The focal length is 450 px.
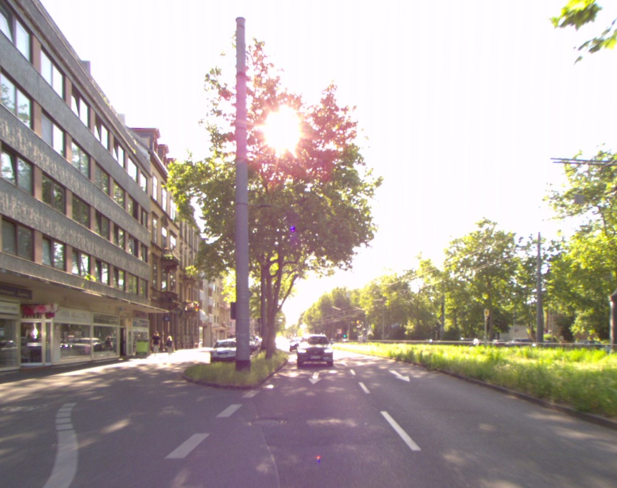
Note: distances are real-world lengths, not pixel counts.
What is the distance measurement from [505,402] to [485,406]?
726 mm

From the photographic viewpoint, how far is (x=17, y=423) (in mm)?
8366

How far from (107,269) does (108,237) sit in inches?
79.3

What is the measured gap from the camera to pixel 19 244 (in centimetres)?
1866

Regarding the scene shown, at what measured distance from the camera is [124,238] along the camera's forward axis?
31393 mm

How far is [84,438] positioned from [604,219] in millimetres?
40518

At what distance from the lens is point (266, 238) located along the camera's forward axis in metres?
20.2

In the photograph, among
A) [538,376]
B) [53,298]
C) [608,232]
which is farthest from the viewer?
[608,232]

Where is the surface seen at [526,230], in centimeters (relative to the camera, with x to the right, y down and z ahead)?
(2579, -111, 5507)

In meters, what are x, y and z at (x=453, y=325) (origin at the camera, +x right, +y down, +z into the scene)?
(20.23, 11.59, 61.92)

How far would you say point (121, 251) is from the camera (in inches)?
1192

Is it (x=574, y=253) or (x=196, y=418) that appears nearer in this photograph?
(x=196, y=418)

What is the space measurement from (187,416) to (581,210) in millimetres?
38193

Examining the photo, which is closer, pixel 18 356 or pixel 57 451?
pixel 57 451

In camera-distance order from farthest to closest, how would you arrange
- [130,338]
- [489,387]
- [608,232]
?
1. [608,232]
2. [130,338]
3. [489,387]

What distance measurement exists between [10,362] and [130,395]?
8363 mm

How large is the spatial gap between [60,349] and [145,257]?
1585 cm

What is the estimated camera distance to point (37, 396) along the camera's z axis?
11963mm

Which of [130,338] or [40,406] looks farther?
[130,338]

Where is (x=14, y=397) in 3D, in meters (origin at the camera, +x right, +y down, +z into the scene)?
(-8.21, 4.25, 11.78)

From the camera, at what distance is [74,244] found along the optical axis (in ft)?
76.2

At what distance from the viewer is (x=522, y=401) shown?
26.5 feet

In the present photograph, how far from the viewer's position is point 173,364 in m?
24.9
